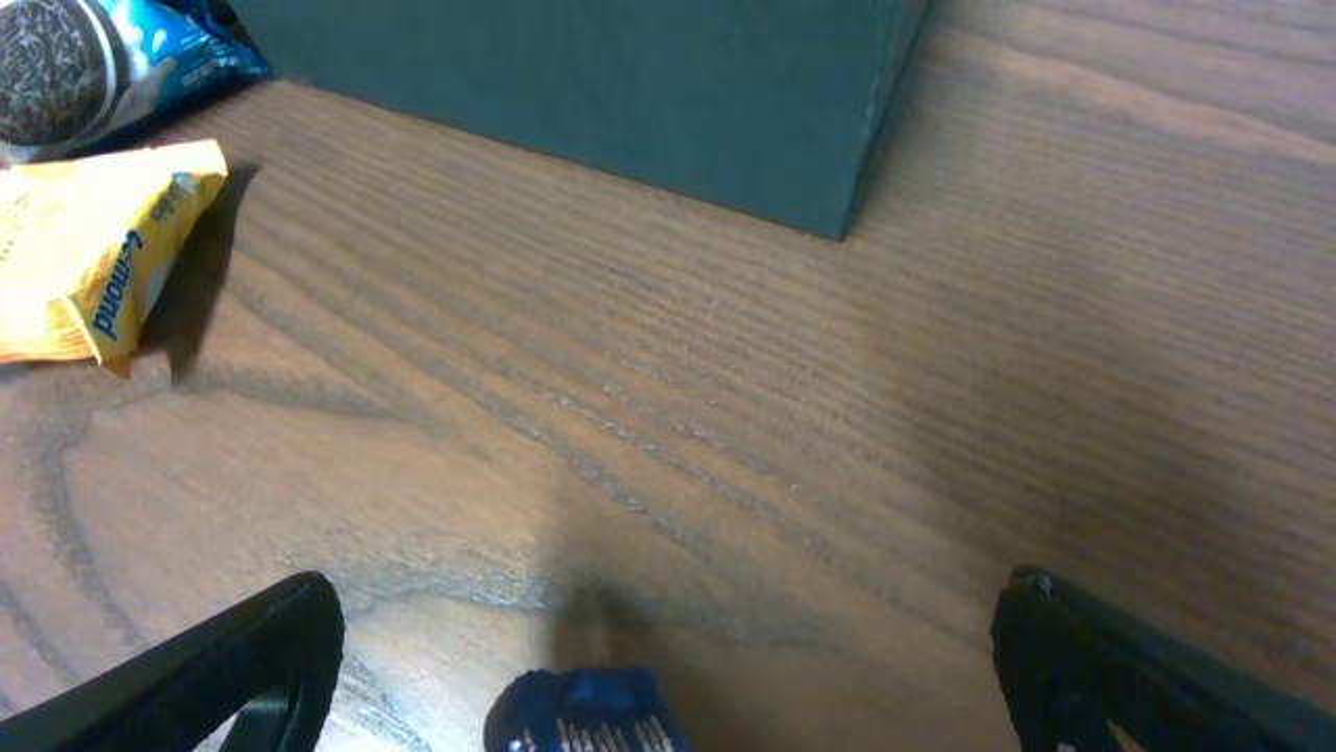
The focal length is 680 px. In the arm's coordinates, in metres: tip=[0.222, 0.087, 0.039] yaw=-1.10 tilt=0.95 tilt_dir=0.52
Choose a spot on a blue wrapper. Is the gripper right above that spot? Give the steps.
Blue wrapper: at (591, 711)
Spot straight below the gripper: (678, 665)
Error right in the image ~ -0.015 m
Error up in the image ~ -0.009 m
Image right, in the arm's axes = (cos(yaw), sin(yaw)) = (cos(-1.10), sin(-1.10)) = (0.454, -0.891)
Image up, in the arm's axes = (-sin(yaw), cos(yaw)) = (0.891, 0.454)
Move = error right * image right + error up * image up = -0.015 * (0.454, -0.891) + (-0.009) * (0.891, 0.454) = (-0.015, 0.009) m
Target = tip + move = (0.222, 0.087) + (-0.015, 0.009) = (0.207, 0.096) m
Length of the move = sqrt((-0.015)**2 + 0.009**2) = 0.017 m
Lined up (within 0.02 m)? 0.017 < 0.02, so yes
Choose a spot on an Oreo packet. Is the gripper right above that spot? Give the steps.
Oreo packet: at (109, 61)
Spot straight below the gripper: (678, 665)
Error right in the image ~ -0.169 m
Error up in the image ~ 0.164 m
Image right, in the arm's axes = (cos(yaw), sin(yaw)) = (cos(-1.10), sin(-1.10)) = (0.454, -0.891)
Image up, in the arm's axes = (-sin(yaw), cos(yaw)) = (0.891, 0.454)
Move = error right * image right + error up * image up = -0.169 * (0.454, -0.891) + 0.164 * (0.891, 0.454) = (0.069, 0.225) m
Target = tip + move = (0.222, 0.087) + (0.069, 0.225) = (0.291, 0.312) m
Length of the move = sqrt(0.069**2 + 0.225**2) = 0.235 m
Lined up (within 0.02 m)? 0.235 >= 0.02, so no
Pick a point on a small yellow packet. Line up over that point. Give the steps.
Small yellow packet: at (99, 212)
Spot straight below the gripper: (678, 665)
Error right in the image ~ -0.150 m
Error up in the image ~ 0.106 m
Image right, in the arm's axes = (cos(yaw), sin(yaw)) = (cos(-1.10), sin(-1.10)) = (0.454, -0.891)
Image up, in the arm's axes = (-sin(yaw), cos(yaw)) = (0.891, 0.454)
Move = error right * image right + error up * image up = -0.150 * (0.454, -0.891) + 0.106 * (0.891, 0.454) = (0.026, 0.182) m
Target = tip + move = (0.222, 0.087) + (0.026, 0.182) = (0.248, 0.269) m
Length of the move = sqrt(0.026**2 + 0.182**2) = 0.184 m
Already lined up (within 0.02 m)? 0.184 >= 0.02, so no
